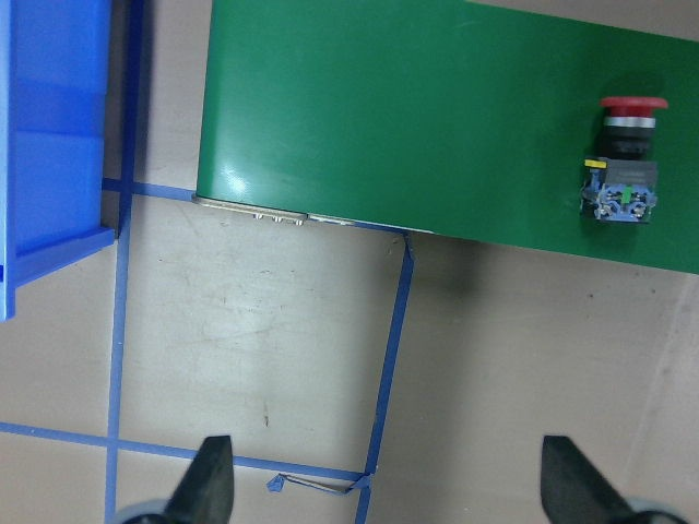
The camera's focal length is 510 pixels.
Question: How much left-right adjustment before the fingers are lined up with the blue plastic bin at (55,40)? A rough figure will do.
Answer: Left by 199 mm

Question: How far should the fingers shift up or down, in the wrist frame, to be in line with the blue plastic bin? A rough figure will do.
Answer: Up by 180 mm

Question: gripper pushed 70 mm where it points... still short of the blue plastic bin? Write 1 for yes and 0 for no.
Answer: 1

